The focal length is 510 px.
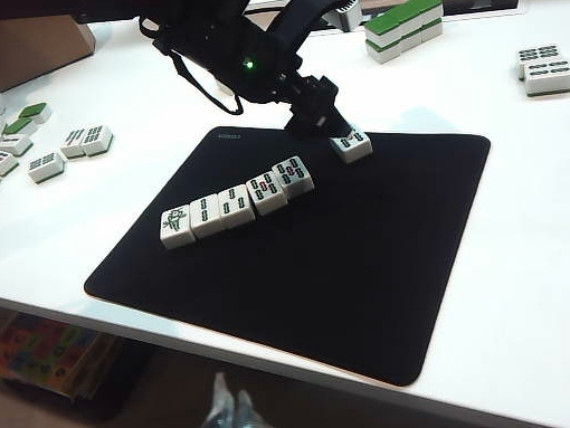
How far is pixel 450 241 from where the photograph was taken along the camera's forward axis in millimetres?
441

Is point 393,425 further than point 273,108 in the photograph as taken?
Yes

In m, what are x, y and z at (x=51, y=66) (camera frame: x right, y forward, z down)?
(-0.480, 1.048, -0.304)

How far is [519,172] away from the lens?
18.88 inches

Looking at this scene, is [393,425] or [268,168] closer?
[268,168]

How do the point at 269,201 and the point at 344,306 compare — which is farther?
the point at 269,201

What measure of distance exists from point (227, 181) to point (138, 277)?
15.3cm

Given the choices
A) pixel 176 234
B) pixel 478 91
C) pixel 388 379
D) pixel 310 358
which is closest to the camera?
pixel 388 379

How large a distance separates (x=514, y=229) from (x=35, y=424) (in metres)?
1.477

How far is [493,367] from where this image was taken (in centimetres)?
35.8

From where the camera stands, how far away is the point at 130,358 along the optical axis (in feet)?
4.703

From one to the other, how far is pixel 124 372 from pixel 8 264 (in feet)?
2.941

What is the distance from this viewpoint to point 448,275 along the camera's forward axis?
0.419 metres

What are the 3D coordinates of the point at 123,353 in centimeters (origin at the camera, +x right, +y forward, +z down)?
(-44.7, 141.2, 38.7)

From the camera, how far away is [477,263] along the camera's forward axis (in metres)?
0.421

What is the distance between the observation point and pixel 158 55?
94.4cm

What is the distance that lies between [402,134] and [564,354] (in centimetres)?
29.1

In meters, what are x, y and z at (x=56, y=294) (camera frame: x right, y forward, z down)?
(-0.246, 0.548, 0.086)

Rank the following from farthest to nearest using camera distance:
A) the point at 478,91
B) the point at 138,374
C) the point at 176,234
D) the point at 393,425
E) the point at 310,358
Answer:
the point at 138,374
the point at 393,425
the point at 478,91
the point at 176,234
the point at 310,358

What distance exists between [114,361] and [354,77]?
106.5cm

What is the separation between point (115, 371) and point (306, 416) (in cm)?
53.8

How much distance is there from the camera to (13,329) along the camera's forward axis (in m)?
1.466

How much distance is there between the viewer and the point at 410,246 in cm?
45.1
